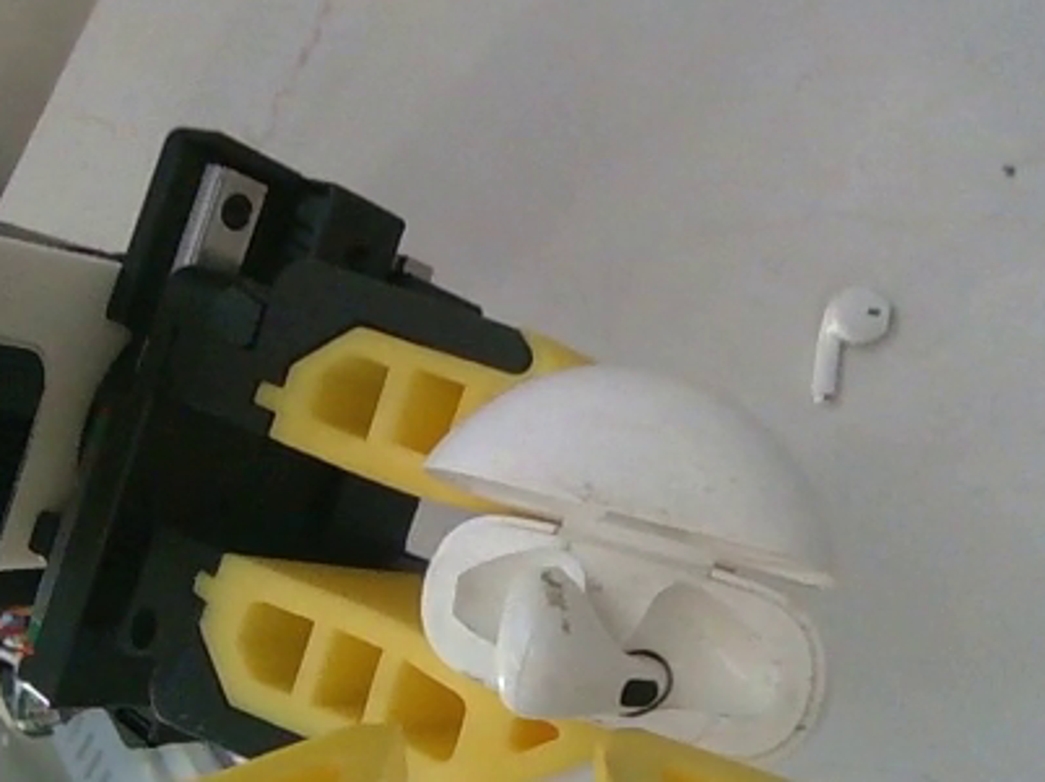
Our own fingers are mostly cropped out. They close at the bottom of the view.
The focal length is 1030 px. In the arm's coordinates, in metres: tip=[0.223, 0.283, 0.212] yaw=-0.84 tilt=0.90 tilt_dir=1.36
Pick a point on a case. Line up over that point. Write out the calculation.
Case: pixel (773, 681)
Spot straight below the gripper: (976, 692)
Gap right in the picture ≈ 0.014 m (measured parallel to the ground, though from here the point appears left of the landing spot)
Gap up in the picture ≈ 0.008 m
Picture right, in the arm's axes = (cos(yaw), sin(yaw)) = (cos(-0.84), sin(-0.84)) = (0.667, -0.745)
Picture up, in the arm's axes = (-sin(yaw), cos(yaw)) = (0.745, 0.667)
Move = gap right × picture right + gap up × picture up = 0.014 × (0.667, -0.745) + 0.008 × (0.745, 0.667) = (0.015, -0.005) m
Target = tip + move = (0.223, 0.283) + (0.015, -0.005) = (0.238, 0.278) m
Length of the move = √(0.015² + (-0.005)²) = 0.016 m
Lined up before the move (within 0.02 m)? 0.016 < 0.02, so yes
